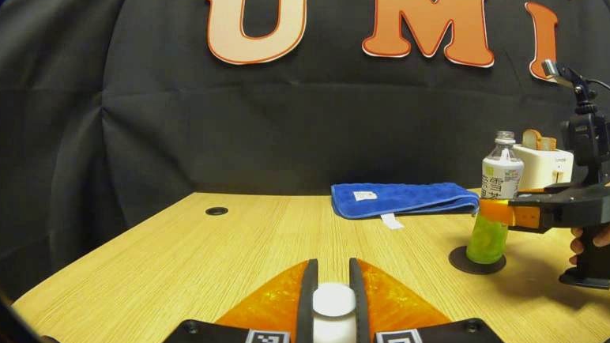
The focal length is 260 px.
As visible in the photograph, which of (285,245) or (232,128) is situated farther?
(232,128)

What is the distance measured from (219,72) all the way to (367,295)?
69.1 centimetres

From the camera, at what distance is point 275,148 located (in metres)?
0.680

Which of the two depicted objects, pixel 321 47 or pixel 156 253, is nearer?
pixel 156 253

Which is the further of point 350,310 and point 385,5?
point 385,5

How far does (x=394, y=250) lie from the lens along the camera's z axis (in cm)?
40.5

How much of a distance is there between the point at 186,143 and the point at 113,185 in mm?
311

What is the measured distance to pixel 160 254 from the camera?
0.372 metres

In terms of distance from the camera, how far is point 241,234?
0.489 meters

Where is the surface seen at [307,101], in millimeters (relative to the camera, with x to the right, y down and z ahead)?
(5, -203, 626)

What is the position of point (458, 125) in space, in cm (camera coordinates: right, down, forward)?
(41.0, -13.7, 57.7)

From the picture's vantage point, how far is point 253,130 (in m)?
0.669

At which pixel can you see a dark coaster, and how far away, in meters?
(462, 261), 0.322 meters

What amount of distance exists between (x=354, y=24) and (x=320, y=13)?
0.098m

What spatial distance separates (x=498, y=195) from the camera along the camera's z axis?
266mm

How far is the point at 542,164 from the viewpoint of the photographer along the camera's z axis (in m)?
0.381

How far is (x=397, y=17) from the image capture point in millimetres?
507

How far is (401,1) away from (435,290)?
72.9cm
